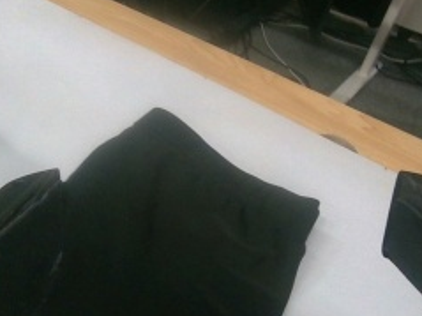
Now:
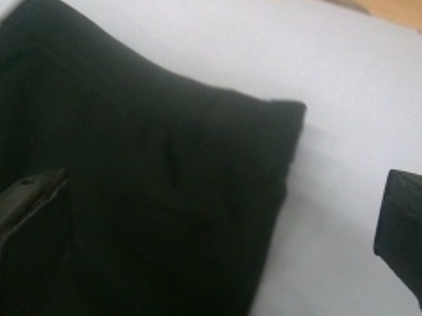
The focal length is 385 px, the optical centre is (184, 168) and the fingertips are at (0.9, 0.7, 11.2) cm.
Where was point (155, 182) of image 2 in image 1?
[233, 233]
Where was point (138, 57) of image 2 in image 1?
[223, 158]
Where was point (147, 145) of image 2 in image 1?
[229, 211]
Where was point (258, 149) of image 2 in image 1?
[295, 221]
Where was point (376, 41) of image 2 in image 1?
[360, 170]
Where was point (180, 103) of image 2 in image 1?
[250, 189]
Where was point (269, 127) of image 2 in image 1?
[300, 210]
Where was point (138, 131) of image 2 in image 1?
[224, 202]
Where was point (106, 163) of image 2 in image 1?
[204, 219]
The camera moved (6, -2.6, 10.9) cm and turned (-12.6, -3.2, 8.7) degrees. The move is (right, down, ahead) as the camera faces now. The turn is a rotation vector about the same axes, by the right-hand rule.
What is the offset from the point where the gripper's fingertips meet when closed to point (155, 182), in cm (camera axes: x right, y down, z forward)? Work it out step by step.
Same point in image 1: (233, 233)
Lens distortion: small
Corrected for the turn = (233, 233) rotated by (12.6, 3.2, -8.7) degrees = (257, 138)
Shift in x = 257 - 155 = 102 px
Pixels from centre = 257 - 184 = 73 px
Depth = (focal length * move right - pixels from centre * move ahead) / shift = (385 * 6 - 73 * 10.9) / 102 = (2310 - 795.7) / 102 = 1514.3 / 102 = 14.8 cm
Right of the camera = (x - centre x) * depth / focal length = (155 - 184) * 14.8 / 385 = -1.1 cm
Down from the camera = (y - centre y) * depth / focal length = (182 - 168) * 14.8 / 385 = 0.5 cm
Offset = (right, down, depth) - fingertips = (-1.1, 0.5, 14.8) - (0.9, 0.7, 11.2) = (-2.0, -0.2, 3.6) cm
If I closed now, would that point be between the fingertips? no
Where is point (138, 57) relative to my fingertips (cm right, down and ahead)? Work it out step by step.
Same point in image 1: (223, 158)
Lens distortion: small
Corrected for the turn = (223, 158) rotated by (12.6, 3.2, -8.7) degrees = (238, 63)
Shift in x = 238 - 138 = 100 px
Pixels from centre = 238 - 184 = 54 px
Depth = (focal length * move right - pixels from centre * move ahead) / shift = (385 * 6 - 54 * 10.9) / 100 = (2310 - 588.6) / 100 = 1721.4 / 100 = 17.2 cm
Right of the camera = (x - centre x) * depth / focal length = (138 - 184) * 17.2 / 385 = -2.1 cm
Down from the camera = (y - centre y) * depth / focal length = (57 - 168) * 17.2 / 385 = -5.0 cm
Offset = (right, down, depth) - fingertips = (-2.1, -5.0, 17.2) - (0.9, 0.7, 11.2) = (-3.0, -5.7, 6.0) cm
If I closed now, would that point be between the fingertips? no
